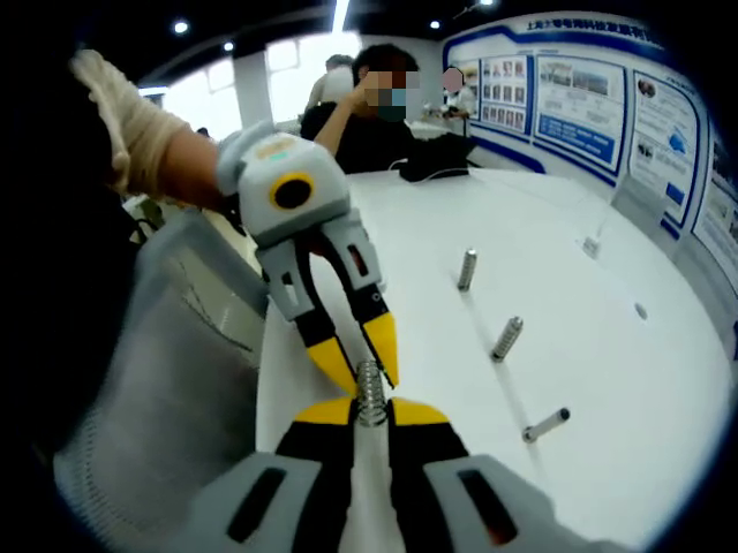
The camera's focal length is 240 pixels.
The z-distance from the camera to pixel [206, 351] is 9 in.
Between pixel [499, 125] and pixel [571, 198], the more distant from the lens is pixel [499, 125].
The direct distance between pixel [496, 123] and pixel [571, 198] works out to 113 in.
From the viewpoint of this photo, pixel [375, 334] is 6 in away.
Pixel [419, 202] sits 20 in from the camera.
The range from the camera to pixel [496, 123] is 97 in.
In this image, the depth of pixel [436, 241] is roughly 15 in.
